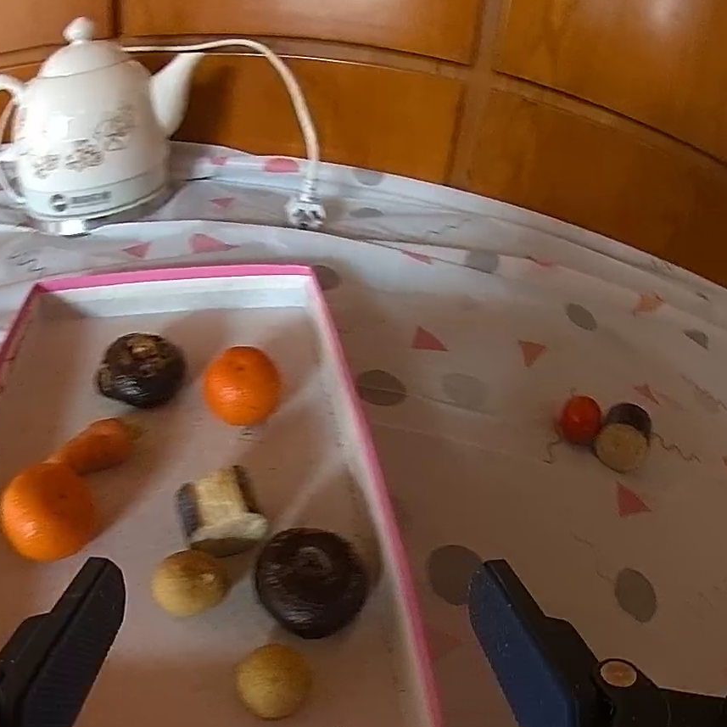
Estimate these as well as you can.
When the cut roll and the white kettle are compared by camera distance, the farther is the white kettle.
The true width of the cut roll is 2.9 centimeters.
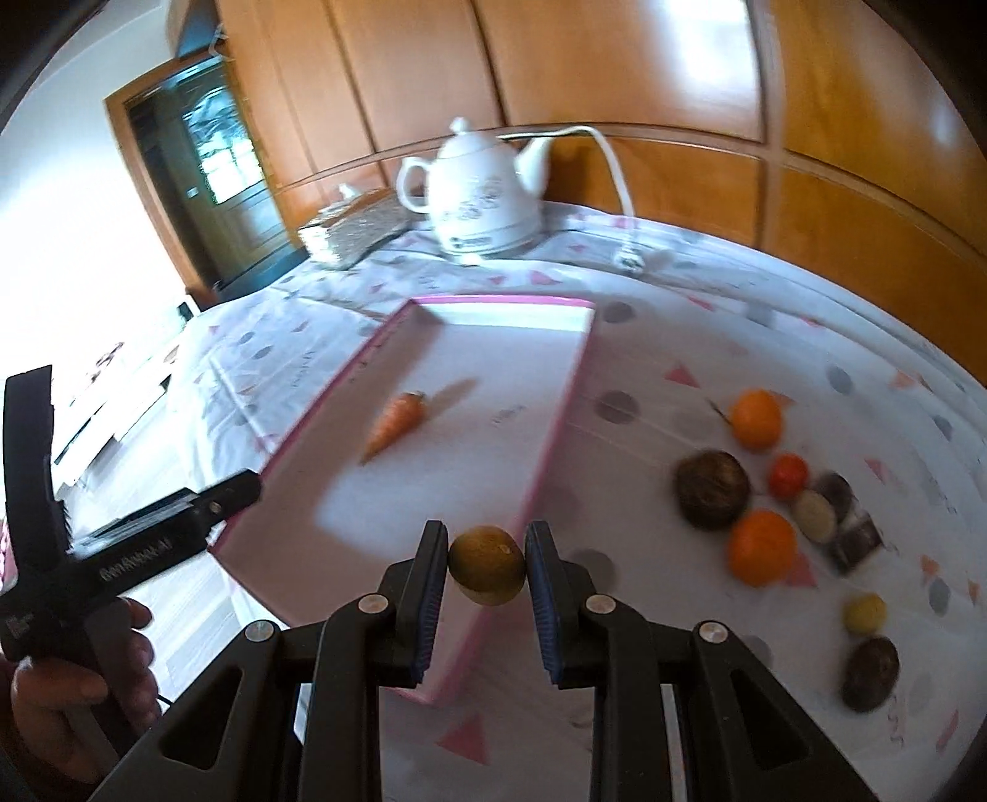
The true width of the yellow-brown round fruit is 2.2 centimeters.
